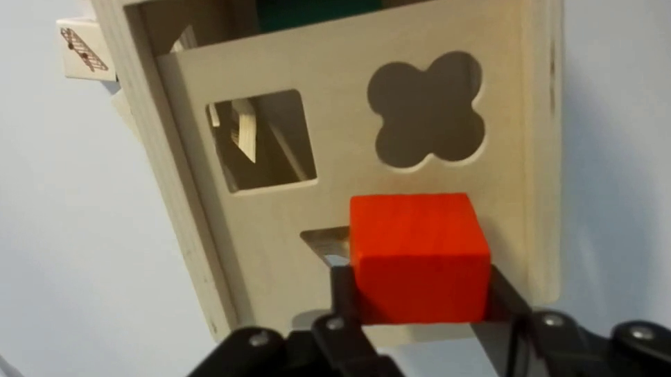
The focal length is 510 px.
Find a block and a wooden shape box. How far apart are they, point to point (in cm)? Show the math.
Block: at (419, 244), depth ≈ 15.6 cm
Wooden shape box: at (400, 97), depth ≈ 18.1 cm
Offset across the image ≈ 5.2 cm
Depth offset = 18.1 - 15.6 = 2.5 cm
Straight-line distance = √(offset across the image² + depth offset²) = √(5.2² + 2.5²) = 5.8 cm
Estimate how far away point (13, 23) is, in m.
0.301
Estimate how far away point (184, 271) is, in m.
0.372
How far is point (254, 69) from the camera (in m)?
0.174
